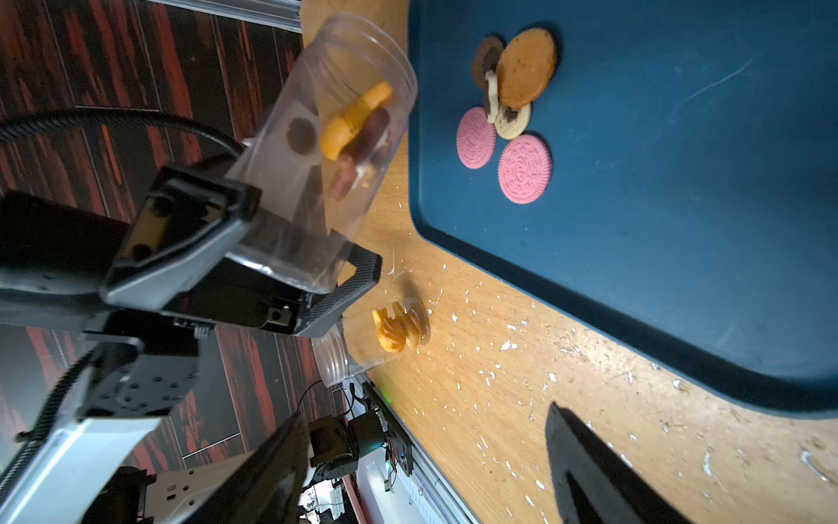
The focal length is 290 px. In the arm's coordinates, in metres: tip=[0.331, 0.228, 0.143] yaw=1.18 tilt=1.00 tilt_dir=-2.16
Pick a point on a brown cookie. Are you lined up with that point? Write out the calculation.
Brown cookie: pixel (487, 55)
Spot straight below the gripper: (626, 317)
Offset right in the image ~ -0.115 m
Offset up in the image ~ 0.146 m
Image right, in the arm's axes = (cos(yaw), sin(yaw)) = (cos(1.18), sin(1.18)) = (0.381, 0.925)
Image up, in the arm's axes = (-sin(yaw), cos(yaw)) = (-0.925, 0.381)
Move = offset right * image right + offset up * image up = -0.115 * (0.381, 0.925) + 0.146 * (-0.925, 0.381) = (-0.179, -0.051) m
New position = tip + move = (0.331, 0.228) + (-0.179, -0.051) = (0.152, 0.177) m
Distance to move = sqrt((-0.179)**2 + (-0.051)**2) = 0.186 m
Lined up (within 0.02 m)? 0.186 >= 0.02, so no
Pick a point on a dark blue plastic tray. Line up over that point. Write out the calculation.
Dark blue plastic tray: pixel (676, 239)
Spot straight below the gripper: (626, 317)
Offset right in the image ~ 0.013 m
Offset up in the image ~ 0.045 m
Image right, in the arm's axes = (cos(yaw), sin(yaw)) = (cos(1.18), sin(1.18)) = (0.381, 0.925)
Image up, in the arm's axes = (-sin(yaw), cos(yaw)) = (-0.925, 0.381)
Move = offset right * image right + offset up * image up = 0.013 * (0.381, 0.925) + 0.045 * (-0.925, 0.381) = (-0.037, 0.029) m
New position = tip + move = (0.331, 0.228) + (-0.037, 0.029) = (0.294, 0.257) m
Distance to move = sqrt((-0.037)**2 + 0.029**2) = 0.047 m
Lined up before moving (within 0.02 m)? 0.047 >= 0.02, so no
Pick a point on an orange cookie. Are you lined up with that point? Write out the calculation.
Orange cookie: pixel (528, 59)
Spot straight below the gripper: (626, 317)
Offset right in the image ~ -0.076 m
Offset up in the image ~ 0.134 m
Image right, in the arm's axes = (cos(yaw), sin(yaw)) = (cos(1.18), sin(1.18)) = (0.381, 0.925)
Image up, in the arm's axes = (-sin(yaw), cos(yaw)) = (-0.925, 0.381)
Move = offset right * image right + offset up * image up = -0.076 * (0.381, 0.925) + 0.134 * (-0.925, 0.381) = (-0.153, -0.019) m
New position = tip + move = (0.331, 0.228) + (-0.153, -0.019) = (0.178, 0.209) m
Distance to move = sqrt((-0.153)**2 + (-0.019)**2) = 0.154 m
Lined up (within 0.02 m)? 0.154 >= 0.02, so no
